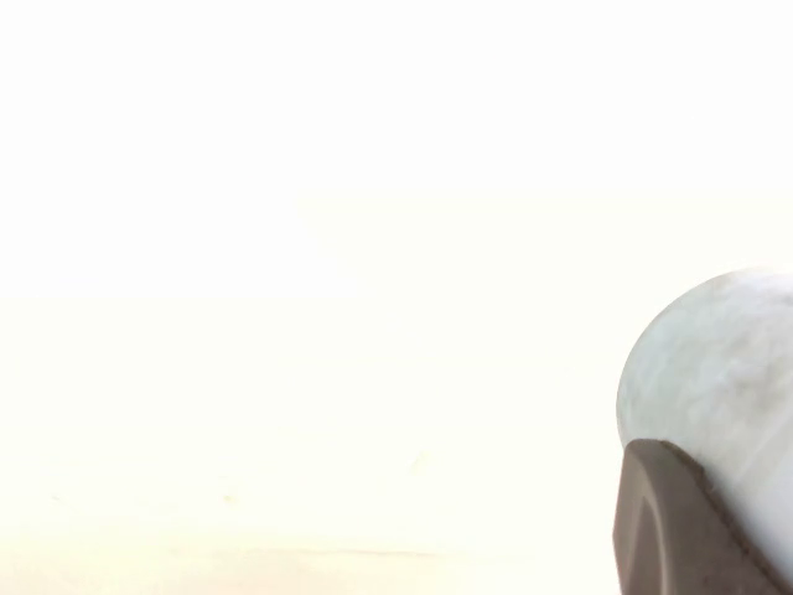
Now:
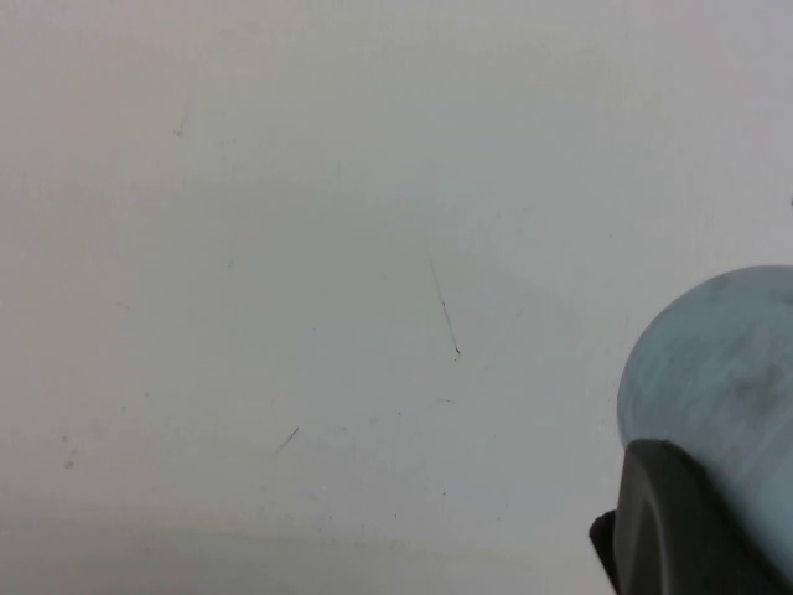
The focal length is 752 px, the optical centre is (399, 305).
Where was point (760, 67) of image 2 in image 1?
out of view
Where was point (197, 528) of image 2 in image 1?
[335, 547]
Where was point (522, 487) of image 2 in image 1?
hidden
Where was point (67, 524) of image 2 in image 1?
[222, 550]
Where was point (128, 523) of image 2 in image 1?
[274, 546]
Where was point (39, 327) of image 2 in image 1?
[184, 380]
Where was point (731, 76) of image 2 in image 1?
out of view
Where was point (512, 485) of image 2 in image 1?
hidden
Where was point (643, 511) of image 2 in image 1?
on the gripper
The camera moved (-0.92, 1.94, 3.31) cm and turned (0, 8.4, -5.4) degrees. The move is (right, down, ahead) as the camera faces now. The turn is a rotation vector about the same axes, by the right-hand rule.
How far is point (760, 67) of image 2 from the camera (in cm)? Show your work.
Same point in image 1: out of view, so can't triangulate
Estimated depth ≈ 50.8 cm
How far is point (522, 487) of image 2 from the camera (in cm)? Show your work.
Same point in image 1: hidden, so can't triangulate
Estimated depth ≈ 64.9 cm
